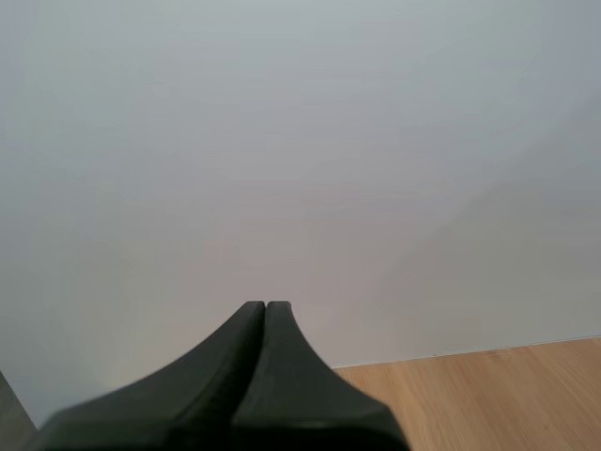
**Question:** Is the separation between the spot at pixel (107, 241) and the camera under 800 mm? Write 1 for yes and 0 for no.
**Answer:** 1

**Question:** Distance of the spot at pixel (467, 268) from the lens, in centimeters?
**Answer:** 44.4 cm

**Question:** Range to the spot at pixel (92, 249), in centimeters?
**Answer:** 42.7 cm

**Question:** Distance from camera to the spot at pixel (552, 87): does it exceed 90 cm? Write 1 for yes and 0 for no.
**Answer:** 0

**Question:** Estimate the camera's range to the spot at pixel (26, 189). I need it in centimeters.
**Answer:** 39.6 cm

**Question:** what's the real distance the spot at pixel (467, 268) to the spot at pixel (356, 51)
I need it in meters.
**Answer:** 0.282 m

